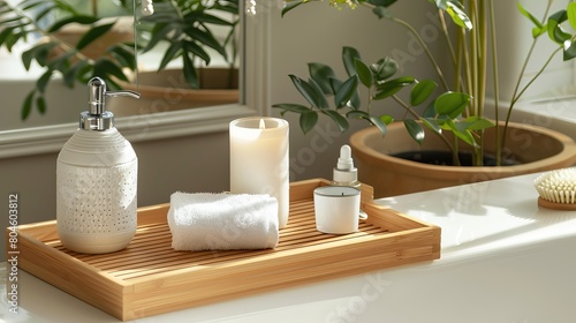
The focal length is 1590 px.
Q1. Estimate the camera's range to the rolled white towel. Measure in feet. Digits only.
A1. 5.6

Q2. Estimate the camera's range to the bottle dropper cap. Measure in feet. Digits only.
A2. 6.0

Q3. Estimate the camera's range to the dispenser nozzle located at (99, 105). Measure in feet. Digits only.
A3. 5.4

Q4. Estimate the camera's range to the white ceramic soap dispenser located at (96, 181). Measure in feet. Digits only.
A4. 5.4

Q5. Estimate the camera's range to the spot at pixel (252, 242). Measure in feet. Digits only.
A5. 5.6

